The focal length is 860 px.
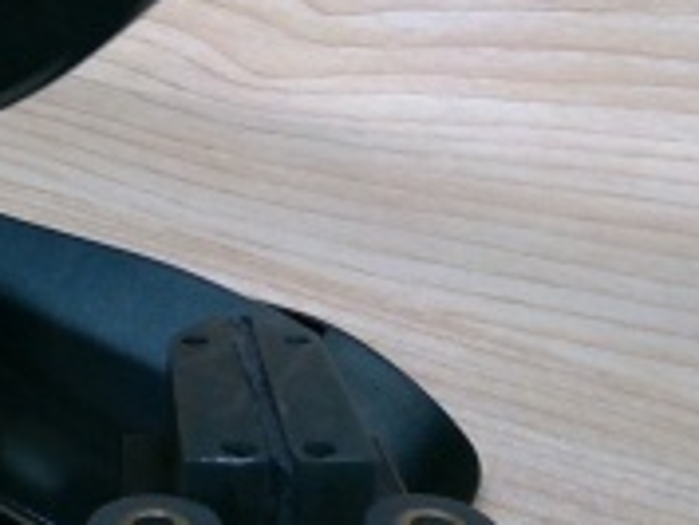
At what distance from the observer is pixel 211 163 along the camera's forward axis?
0.176 metres

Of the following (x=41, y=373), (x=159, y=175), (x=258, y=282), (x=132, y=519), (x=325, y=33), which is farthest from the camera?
(x=325, y=33)

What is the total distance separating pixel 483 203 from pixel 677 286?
0.034 m

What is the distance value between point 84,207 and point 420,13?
87mm

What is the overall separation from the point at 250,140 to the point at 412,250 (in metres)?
0.046

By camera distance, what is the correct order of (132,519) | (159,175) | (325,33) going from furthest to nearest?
(325,33), (159,175), (132,519)

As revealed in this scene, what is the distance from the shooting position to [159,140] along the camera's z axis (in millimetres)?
183

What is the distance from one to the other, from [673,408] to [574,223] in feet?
0.125

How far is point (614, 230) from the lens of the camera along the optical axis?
0.506ft

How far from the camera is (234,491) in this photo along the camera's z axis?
0.068 meters

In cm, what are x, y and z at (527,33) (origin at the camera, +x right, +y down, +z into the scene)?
(3.5, -4.7, 19.4)

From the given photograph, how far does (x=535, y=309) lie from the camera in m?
0.144

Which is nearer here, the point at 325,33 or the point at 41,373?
the point at 41,373

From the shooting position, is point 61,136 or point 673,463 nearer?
point 673,463

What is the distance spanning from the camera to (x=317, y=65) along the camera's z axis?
195 mm

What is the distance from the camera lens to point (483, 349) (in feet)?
0.459

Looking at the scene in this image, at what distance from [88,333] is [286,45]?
0.343 ft

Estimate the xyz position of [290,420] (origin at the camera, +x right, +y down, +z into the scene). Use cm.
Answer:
(-0.5, 1.4, 7.4)

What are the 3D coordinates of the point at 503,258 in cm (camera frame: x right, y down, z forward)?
(2.5, 0.0, 15.2)

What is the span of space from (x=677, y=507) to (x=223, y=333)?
6.8 cm

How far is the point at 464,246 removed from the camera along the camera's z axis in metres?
0.155

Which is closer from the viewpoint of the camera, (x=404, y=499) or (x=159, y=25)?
(x=404, y=499)

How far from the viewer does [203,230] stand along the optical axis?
0.163 meters
